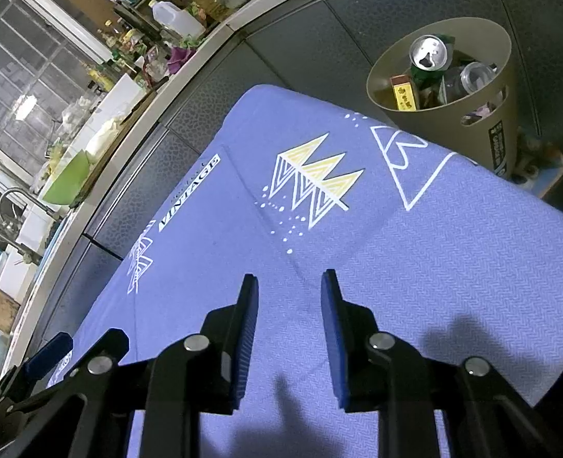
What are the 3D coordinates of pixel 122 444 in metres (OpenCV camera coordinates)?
(-0.039, 0.053, 0.056)

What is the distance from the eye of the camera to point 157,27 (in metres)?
0.996

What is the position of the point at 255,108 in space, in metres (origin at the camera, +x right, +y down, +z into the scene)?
(-0.044, -0.201, 0.501)

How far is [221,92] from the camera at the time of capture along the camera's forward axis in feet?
2.846

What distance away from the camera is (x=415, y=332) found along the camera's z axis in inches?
6.93

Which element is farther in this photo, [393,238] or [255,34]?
[255,34]

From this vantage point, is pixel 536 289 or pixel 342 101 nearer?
pixel 536 289

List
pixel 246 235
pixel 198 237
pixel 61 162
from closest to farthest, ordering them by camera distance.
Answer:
pixel 246 235
pixel 198 237
pixel 61 162

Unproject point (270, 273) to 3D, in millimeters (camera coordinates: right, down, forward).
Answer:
(-10, 41, 289)

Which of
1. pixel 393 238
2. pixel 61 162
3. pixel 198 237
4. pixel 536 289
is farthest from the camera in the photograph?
pixel 61 162

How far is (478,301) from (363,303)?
81 millimetres

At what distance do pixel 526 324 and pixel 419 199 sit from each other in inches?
4.75

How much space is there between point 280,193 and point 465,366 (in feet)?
0.945

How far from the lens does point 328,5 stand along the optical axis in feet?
1.858

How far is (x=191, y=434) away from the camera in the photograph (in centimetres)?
5.2

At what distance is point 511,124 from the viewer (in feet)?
1.013

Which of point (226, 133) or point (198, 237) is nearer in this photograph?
point (198, 237)

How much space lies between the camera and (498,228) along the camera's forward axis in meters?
0.164

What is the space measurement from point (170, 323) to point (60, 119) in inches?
50.02

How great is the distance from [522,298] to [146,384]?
0.597 ft

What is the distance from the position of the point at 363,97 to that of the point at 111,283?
0.793m

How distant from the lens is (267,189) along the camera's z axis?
0.361 meters

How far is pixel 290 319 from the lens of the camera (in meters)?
0.248
